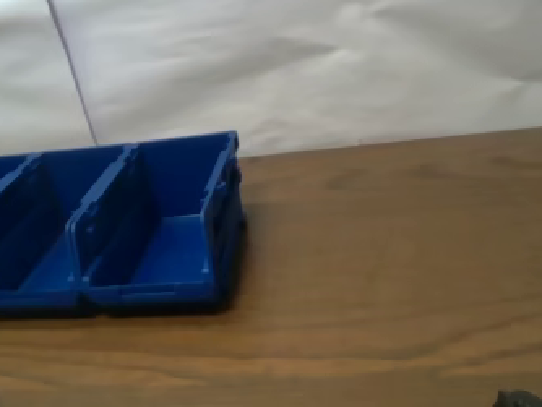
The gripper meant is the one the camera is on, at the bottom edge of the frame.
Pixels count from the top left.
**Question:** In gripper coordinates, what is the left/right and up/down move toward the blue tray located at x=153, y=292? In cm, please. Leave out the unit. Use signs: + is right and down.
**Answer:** -7.0, 13.9

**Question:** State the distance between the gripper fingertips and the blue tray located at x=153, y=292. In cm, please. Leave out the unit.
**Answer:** 27.6

